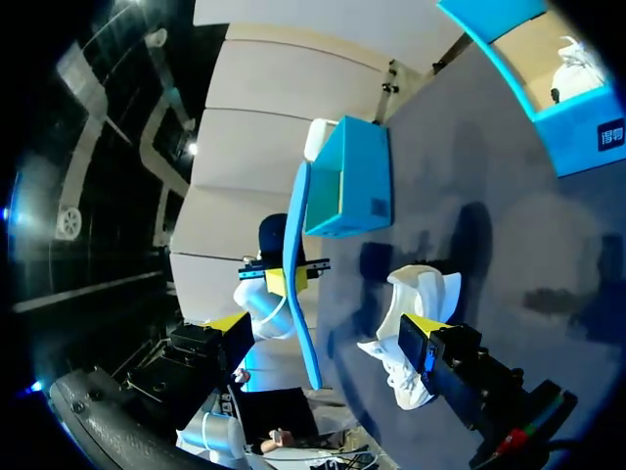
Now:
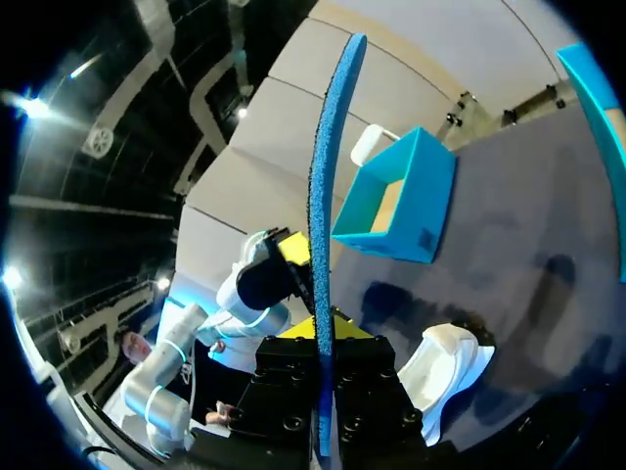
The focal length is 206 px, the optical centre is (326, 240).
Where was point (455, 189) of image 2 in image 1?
[392, 156]
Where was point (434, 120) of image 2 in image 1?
[372, 95]
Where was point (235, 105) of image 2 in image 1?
[183, 142]
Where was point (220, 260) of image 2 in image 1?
[223, 292]
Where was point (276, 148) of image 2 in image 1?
[235, 172]
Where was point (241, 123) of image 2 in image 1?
[195, 159]
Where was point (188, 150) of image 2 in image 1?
[154, 202]
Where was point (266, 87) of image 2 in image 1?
[208, 119]
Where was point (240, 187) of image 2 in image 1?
[215, 219]
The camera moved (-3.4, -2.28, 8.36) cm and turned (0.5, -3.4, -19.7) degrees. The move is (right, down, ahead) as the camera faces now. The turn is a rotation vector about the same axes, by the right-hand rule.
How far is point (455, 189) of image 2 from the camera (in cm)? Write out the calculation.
Same point in image 1: (392, 156)
Lens distortion: too large to triangulate
Depth by eye ~ 42.0 cm
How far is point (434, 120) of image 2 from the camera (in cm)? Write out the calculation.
Same point in image 1: (372, 95)
Lens distortion: too large to triangulate
Depth by eye ~ 169.5 cm
